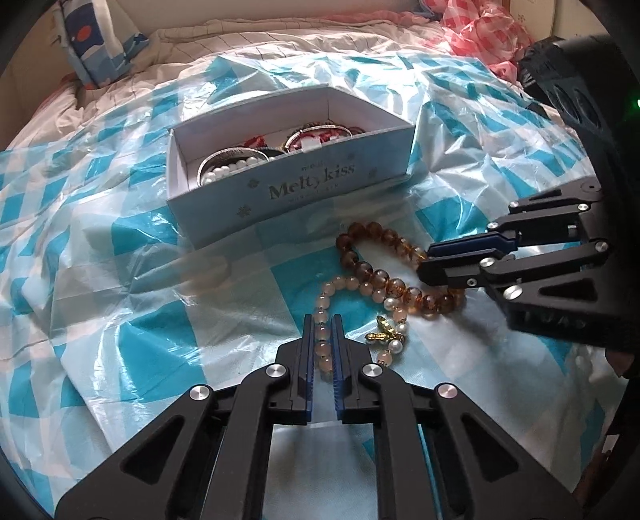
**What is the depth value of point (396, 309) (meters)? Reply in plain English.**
The estimated depth of point (396, 309) from the camera is 0.134 meters.

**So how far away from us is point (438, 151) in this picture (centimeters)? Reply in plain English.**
Point (438, 151) is at a depth of 20.9 centimeters.

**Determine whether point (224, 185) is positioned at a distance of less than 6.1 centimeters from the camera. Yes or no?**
no

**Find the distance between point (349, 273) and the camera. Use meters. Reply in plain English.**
Point (349, 273) lies at roughly 0.149 meters from the camera.

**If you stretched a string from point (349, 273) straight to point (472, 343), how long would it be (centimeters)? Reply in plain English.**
From point (349, 273) to point (472, 343) it is 8.7 centimeters.

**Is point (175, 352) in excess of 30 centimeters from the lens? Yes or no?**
no

